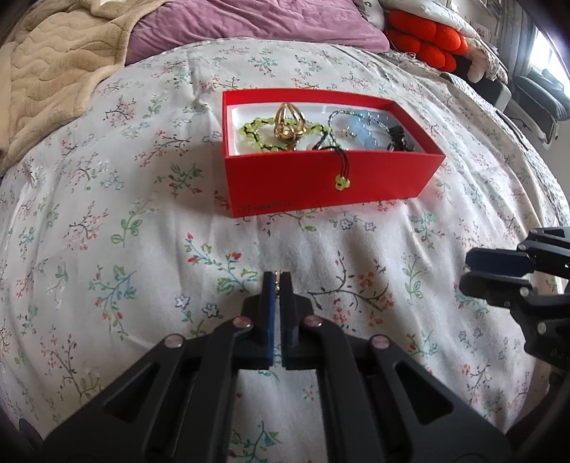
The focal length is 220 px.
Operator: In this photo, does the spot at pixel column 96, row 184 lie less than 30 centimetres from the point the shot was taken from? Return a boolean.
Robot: true
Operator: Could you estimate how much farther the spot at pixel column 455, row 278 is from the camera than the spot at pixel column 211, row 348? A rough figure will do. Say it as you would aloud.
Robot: seven centimetres
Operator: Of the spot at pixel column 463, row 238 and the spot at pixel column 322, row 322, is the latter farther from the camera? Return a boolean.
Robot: false
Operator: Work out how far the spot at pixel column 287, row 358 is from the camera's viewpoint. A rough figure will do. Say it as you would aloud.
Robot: six centimetres
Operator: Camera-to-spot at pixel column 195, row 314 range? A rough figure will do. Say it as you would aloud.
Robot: eleven centimetres
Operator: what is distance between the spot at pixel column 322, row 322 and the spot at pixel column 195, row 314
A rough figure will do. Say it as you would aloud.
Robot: seven centimetres
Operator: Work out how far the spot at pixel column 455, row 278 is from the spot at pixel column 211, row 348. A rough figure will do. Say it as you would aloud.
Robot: nineteen centimetres
